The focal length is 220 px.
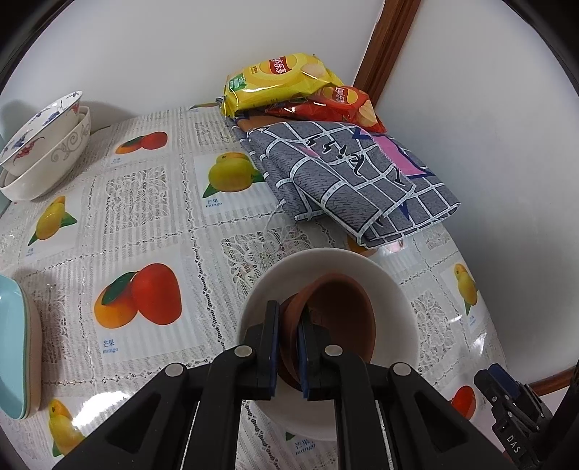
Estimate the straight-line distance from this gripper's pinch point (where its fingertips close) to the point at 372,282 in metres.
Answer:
0.067

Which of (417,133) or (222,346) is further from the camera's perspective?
(417,133)

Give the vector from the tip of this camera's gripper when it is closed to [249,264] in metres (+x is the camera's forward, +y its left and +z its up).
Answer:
(0.060, 0.031, 0.024)

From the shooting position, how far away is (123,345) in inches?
5.14

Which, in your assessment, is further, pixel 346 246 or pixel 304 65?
pixel 304 65

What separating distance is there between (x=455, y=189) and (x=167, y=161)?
516 mm

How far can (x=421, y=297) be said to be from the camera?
8.25 inches

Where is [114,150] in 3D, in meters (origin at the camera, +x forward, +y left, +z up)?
(0.231, 0.253, 0.149)

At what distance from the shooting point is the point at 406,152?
0.297 meters

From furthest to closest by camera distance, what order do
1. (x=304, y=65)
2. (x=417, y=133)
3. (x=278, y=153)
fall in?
(x=417, y=133)
(x=304, y=65)
(x=278, y=153)

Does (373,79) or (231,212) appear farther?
(373,79)

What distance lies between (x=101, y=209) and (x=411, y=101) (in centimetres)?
60.1

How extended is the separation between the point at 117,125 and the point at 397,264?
49.8cm

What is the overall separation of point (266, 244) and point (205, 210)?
7.2cm

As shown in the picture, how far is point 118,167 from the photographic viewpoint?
0.215 meters

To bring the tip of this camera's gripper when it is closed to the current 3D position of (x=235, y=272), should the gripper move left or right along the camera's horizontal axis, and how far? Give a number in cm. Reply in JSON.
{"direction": "left", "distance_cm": 4.3}

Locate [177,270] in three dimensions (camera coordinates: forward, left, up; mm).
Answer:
(173, 92, -16)

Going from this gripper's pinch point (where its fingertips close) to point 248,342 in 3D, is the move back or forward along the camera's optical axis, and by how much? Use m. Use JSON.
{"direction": "back", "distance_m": 0.048}

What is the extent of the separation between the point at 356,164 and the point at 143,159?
0.910 feet

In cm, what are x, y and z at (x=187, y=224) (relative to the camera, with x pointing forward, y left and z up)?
(19.9, 9.4, 2.7)

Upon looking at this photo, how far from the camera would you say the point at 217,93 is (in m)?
0.339

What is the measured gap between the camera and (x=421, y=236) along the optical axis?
0.848 feet

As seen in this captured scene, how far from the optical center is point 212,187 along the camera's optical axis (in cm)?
22.9

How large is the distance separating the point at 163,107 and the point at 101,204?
0.258 m

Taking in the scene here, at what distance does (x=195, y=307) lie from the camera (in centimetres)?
16.2

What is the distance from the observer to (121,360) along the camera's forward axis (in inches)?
4.88

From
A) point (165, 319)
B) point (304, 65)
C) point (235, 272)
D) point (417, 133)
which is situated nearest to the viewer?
point (165, 319)
